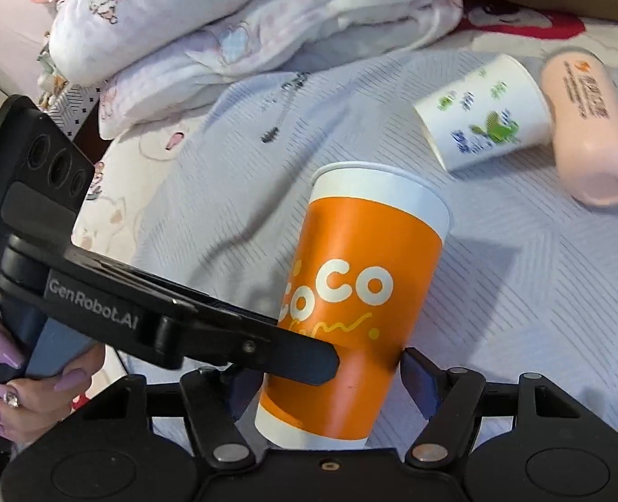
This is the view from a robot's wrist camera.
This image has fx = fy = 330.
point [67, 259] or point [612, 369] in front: point [67, 259]
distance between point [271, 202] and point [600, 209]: 25.7 centimetres
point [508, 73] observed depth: 16.4 centimetres
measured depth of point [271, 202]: 29.0 centimetres
